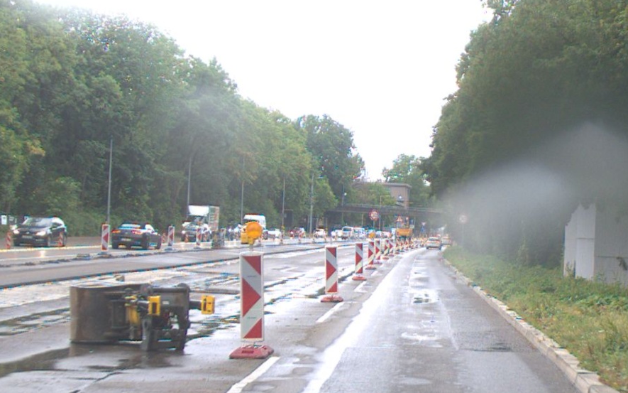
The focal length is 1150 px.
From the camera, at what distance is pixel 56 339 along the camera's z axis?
16047 millimetres

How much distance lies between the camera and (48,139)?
78.5m

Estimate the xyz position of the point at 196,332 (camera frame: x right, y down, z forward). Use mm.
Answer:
(-1760, 1958, 17644)

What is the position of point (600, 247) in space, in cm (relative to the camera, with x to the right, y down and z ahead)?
(819, 138, 3215)

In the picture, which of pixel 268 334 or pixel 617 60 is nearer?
pixel 268 334

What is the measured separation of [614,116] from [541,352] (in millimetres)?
15653

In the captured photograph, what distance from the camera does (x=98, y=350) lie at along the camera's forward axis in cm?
1534

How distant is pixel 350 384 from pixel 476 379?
1468mm

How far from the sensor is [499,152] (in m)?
55.0

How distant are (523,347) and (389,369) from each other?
3.48 m

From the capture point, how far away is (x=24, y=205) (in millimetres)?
78013

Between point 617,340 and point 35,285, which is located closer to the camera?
point 617,340

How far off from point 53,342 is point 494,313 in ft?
35.3

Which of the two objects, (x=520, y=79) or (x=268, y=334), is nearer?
(x=268, y=334)

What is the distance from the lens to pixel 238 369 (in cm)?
1308

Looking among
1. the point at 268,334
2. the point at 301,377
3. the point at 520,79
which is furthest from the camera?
the point at 520,79

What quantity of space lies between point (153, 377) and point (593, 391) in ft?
15.1

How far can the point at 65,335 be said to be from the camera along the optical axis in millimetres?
16635

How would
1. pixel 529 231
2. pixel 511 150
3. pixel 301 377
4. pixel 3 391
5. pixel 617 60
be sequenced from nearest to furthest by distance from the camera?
pixel 3 391
pixel 301 377
pixel 617 60
pixel 511 150
pixel 529 231

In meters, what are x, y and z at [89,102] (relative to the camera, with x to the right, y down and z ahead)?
(-14.10, -5.63, 75.13)

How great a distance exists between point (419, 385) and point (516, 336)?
6.55 meters

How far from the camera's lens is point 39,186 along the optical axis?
3087 inches

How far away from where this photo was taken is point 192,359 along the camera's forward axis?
13990 millimetres
